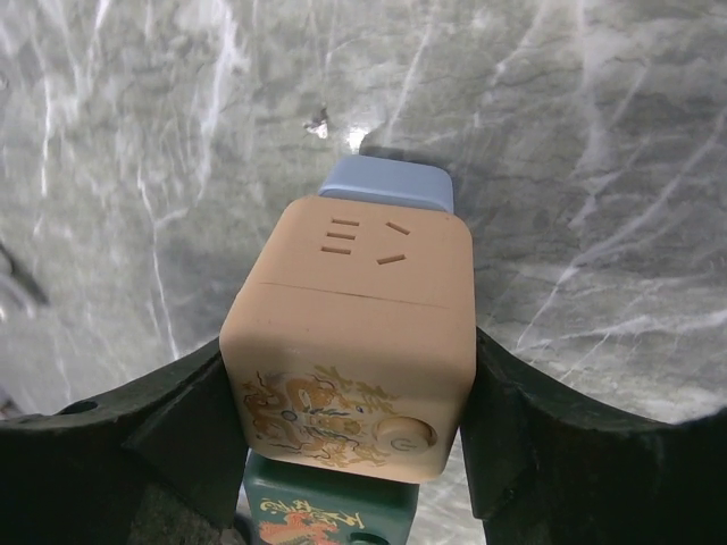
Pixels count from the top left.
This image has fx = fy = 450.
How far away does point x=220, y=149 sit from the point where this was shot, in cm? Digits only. 18.8
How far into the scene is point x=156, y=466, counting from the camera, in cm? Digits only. 7.4
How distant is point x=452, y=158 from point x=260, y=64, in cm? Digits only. 7.6
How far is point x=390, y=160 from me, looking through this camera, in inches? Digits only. 6.1
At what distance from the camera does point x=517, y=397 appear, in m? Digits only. 0.081
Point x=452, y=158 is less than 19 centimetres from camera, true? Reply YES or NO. YES
